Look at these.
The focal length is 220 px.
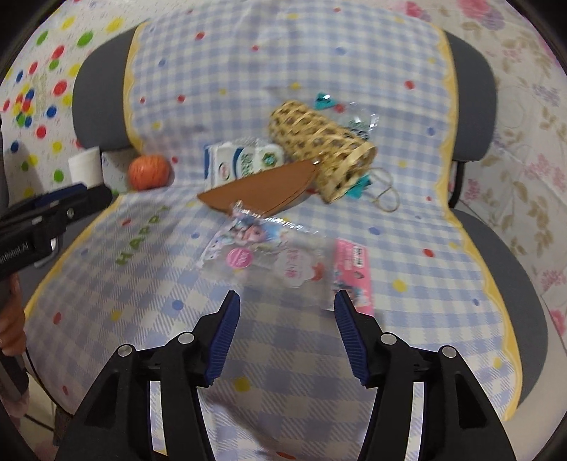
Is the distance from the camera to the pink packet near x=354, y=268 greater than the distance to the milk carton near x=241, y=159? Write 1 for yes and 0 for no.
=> 0
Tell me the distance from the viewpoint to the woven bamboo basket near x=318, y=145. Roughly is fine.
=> about 0.22m
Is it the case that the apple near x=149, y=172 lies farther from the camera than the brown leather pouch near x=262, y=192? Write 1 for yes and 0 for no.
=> 1
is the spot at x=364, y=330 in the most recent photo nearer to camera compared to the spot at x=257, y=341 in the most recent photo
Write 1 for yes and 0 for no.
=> 1
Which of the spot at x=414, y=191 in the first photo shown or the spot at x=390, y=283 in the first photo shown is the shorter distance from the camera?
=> the spot at x=390, y=283 in the first photo shown
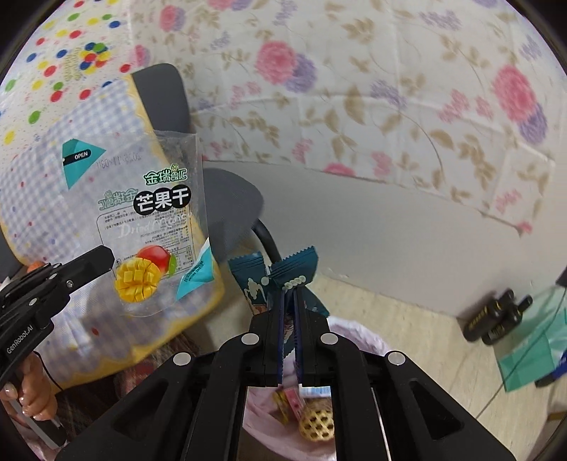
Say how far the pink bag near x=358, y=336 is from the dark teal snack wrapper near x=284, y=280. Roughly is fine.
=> about 0.29m
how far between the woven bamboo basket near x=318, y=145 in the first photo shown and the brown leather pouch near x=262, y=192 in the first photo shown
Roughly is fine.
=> about 0.08m
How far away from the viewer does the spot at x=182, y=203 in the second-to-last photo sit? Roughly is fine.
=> about 0.27m
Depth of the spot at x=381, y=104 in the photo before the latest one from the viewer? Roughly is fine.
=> about 0.26m
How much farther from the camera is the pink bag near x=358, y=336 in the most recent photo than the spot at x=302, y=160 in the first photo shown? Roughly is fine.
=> 0.12m
